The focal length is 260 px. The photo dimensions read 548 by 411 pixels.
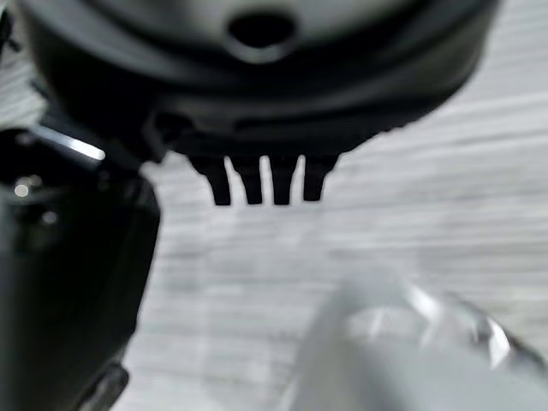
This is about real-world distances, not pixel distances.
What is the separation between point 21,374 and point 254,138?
82mm

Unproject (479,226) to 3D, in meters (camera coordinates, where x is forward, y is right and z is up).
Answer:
(0.513, 0.409, -0.024)

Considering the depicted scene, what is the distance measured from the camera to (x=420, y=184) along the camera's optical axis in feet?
1.843

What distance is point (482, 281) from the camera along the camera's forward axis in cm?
49.7

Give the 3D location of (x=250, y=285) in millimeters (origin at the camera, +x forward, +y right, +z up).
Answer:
(683, -60, -188)

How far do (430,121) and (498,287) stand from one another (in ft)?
1.196

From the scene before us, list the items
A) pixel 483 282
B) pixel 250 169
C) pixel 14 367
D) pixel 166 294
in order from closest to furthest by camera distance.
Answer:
pixel 14 367 < pixel 250 169 < pixel 483 282 < pixel 166 294

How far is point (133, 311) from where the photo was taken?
80mm

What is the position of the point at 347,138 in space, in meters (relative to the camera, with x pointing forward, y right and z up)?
(0.066, 0.019, 0.020)

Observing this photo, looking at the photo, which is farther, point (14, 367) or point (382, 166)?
point (382, 166)

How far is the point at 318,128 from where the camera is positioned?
0.201ft

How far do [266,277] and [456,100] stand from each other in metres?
0.594

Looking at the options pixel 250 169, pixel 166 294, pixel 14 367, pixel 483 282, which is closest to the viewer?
pixel 14 367

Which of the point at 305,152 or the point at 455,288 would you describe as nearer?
the point at 305,152

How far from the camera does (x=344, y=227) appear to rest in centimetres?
60.6

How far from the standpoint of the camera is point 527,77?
1.684 feet

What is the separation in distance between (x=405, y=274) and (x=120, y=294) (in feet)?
1.896

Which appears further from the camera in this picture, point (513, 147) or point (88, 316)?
point (513, 147)

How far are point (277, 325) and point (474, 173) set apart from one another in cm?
55.0

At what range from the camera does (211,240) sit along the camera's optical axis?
2.484 ft

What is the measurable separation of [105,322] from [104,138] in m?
0.050

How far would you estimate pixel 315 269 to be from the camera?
618mm

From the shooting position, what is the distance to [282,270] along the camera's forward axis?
2.139 ft
